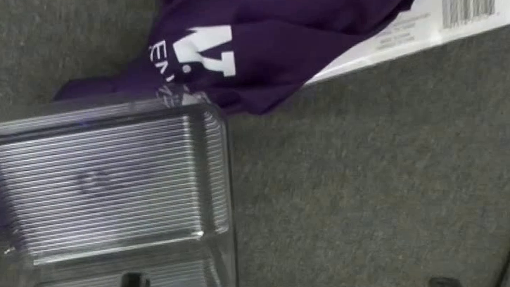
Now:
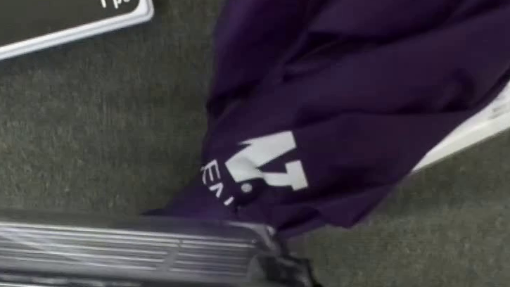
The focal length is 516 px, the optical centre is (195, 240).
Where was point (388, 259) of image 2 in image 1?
[284, 153]
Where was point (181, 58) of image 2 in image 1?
out of view
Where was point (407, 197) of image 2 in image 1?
[306, 103]
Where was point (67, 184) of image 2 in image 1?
[22, 38]
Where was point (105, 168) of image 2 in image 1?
[59, 29]
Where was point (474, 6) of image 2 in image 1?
out of view
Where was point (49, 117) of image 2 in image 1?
out of view
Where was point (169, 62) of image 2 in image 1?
out of view
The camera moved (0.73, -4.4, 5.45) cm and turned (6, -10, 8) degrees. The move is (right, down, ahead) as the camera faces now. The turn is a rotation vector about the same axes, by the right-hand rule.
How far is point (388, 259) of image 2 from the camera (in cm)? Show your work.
Same point in image 1: (284, 153)
Lens distortion: small
Corrected for the turn = (284, 153) rotated by (-6, 10, -8) degrees = (369, 187)
Parallax in y = 187 - 259 = -72 px
Pixels from centre = 187 - 240 = -53 px
Depth = (focal length * move down - pixels from centre * move ahead) / parallax = (516 * (-4.4) - (-53) * 5.45) / (-72) = (-2270.4 - (-288.85)) / (-72) = -1981.55 / (-72) = 27.5 cm
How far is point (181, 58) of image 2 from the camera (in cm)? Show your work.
Same point in image 1: out of view, so can't triangulate
Depth by eye ≈ 24.5 cm
